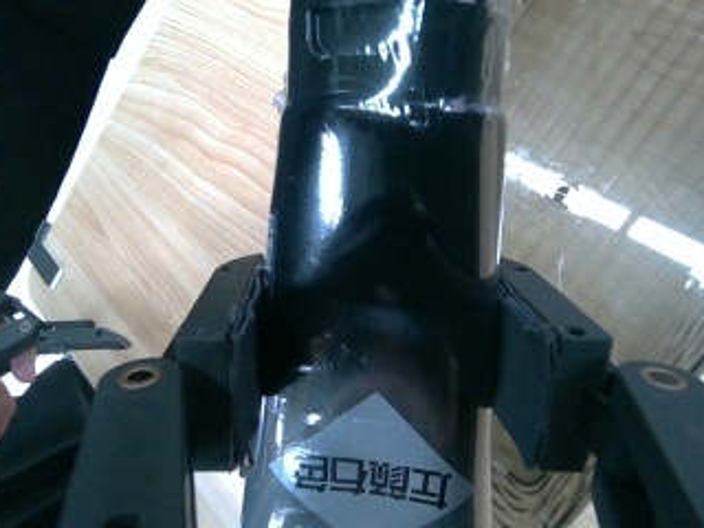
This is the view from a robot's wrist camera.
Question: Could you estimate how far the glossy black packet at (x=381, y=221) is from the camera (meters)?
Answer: Approximately 0.080 meters.

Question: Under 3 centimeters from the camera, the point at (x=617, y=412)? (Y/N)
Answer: N

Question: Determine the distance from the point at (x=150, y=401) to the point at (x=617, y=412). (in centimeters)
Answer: 6.4 centimeters

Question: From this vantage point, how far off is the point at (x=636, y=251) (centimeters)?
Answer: 22.7 centimeters, roughly.

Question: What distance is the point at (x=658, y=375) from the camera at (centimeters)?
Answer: About 7.0 centimeters from the camera.

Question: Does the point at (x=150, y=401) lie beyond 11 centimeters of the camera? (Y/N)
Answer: N

